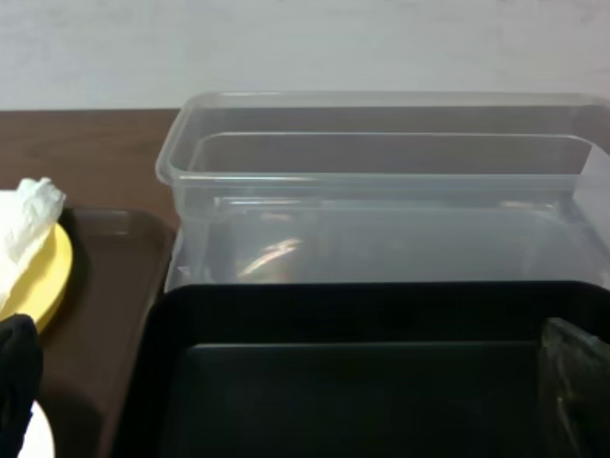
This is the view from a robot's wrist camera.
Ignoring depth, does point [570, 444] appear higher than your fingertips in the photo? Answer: no
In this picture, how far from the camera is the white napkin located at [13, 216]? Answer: around 353 mm
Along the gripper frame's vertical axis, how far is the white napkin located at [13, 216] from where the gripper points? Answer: down: 101 mm
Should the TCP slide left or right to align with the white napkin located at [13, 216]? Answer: left
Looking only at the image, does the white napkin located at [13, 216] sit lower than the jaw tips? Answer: no
